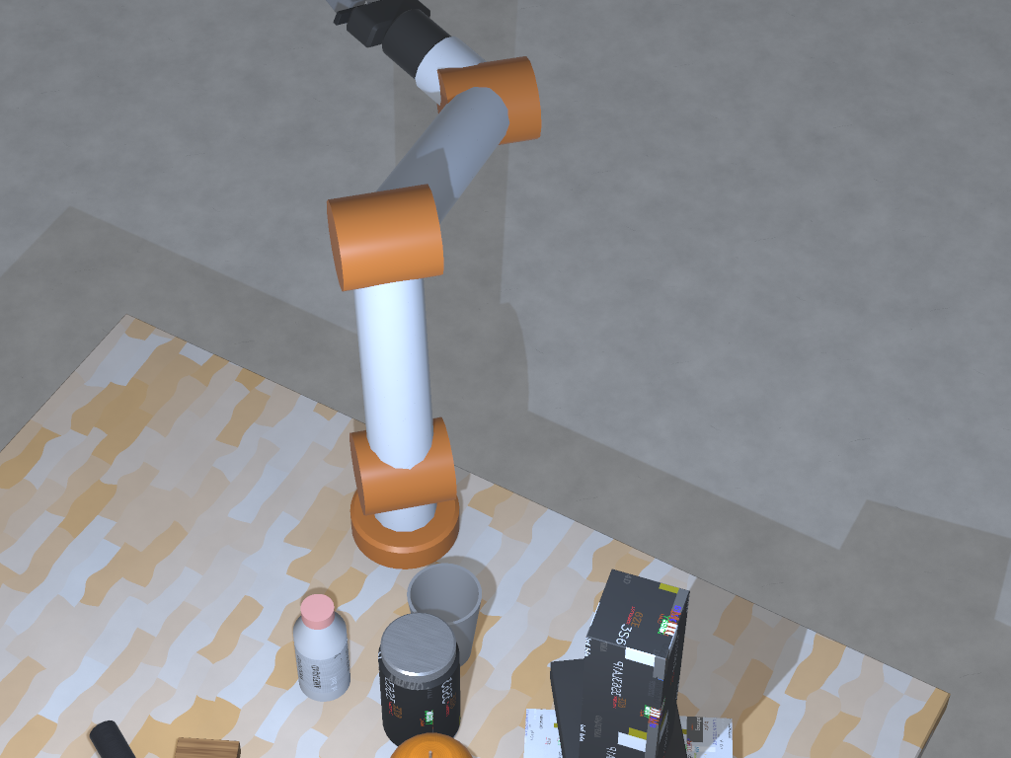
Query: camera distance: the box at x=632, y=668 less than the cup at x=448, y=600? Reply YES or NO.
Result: YES
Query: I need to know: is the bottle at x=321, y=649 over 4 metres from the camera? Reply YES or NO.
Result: NO
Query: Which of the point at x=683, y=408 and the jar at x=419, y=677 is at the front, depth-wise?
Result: The jar at x=419, y=677 is the nearer one.
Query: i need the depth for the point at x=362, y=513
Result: About 2.20 metres from the camera.
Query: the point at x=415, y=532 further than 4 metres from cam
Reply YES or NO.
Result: NO
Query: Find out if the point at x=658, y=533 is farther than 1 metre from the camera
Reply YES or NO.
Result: YES
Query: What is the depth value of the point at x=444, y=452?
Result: The depth is 2.13 metres.
